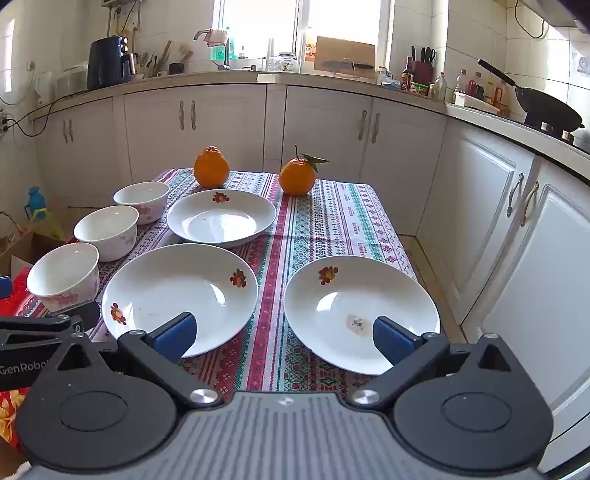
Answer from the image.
- farthest of the surface at (309,300) and the surface at (444,110): the surface at (444,110)
- depth to the surface at (354,45): 1.231 metres
- range the surface at (354,45) to the surface at (196,215): 1.479 metres
- distance camera to the surface at (246,65): 1.365 metres
- Euclidean distance the surface at (246,65) to the surface at (309,300): 1.600 metres
- the surface at (405,246) distance from lens: 1.417 metres
- the surface at (166,372) depth (from camera): 0.063 metres
